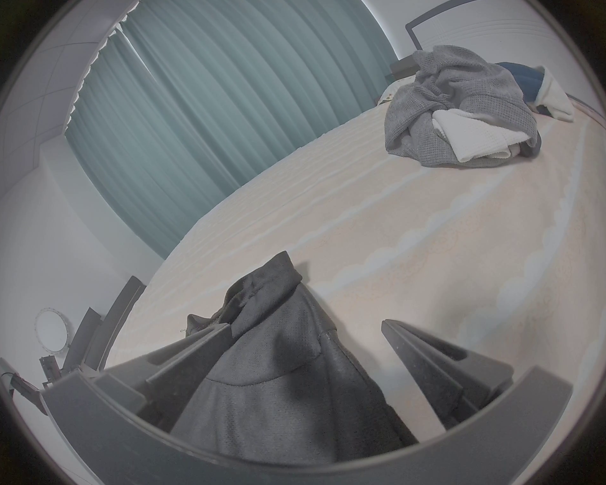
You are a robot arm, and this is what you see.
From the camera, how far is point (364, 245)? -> Approximately 5.5 in
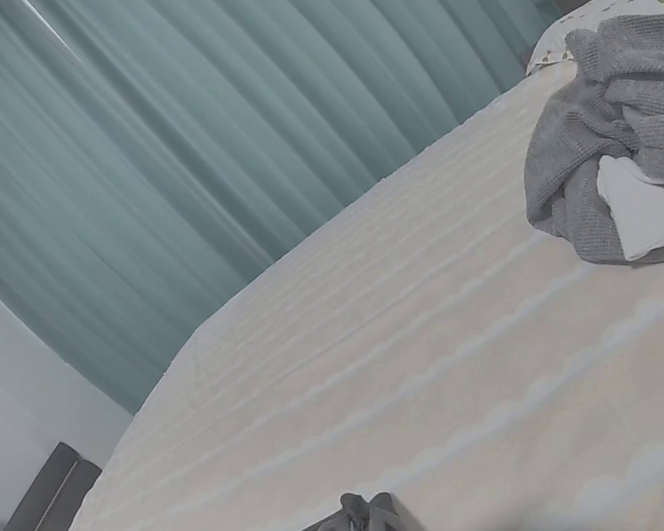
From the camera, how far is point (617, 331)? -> Approximately 7.0 in
